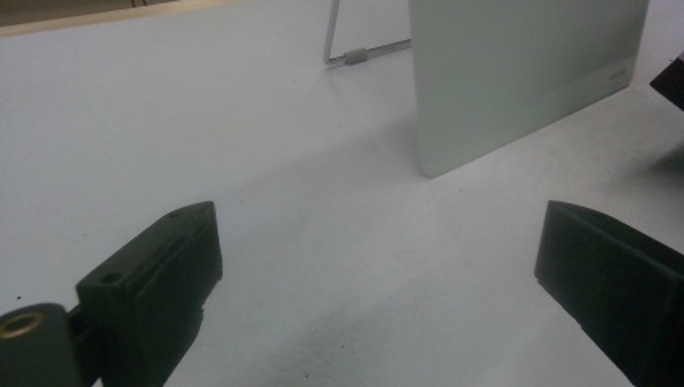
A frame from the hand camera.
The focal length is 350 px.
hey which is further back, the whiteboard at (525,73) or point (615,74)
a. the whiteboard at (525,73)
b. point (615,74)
b.

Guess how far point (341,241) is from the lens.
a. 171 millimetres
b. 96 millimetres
a.

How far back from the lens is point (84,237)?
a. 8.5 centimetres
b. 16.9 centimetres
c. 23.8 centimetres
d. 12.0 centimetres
b.

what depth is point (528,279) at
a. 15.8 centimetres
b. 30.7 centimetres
a.

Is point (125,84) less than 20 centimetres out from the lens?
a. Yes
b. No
b.

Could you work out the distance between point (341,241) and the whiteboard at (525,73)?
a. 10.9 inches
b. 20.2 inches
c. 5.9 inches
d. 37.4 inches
c.

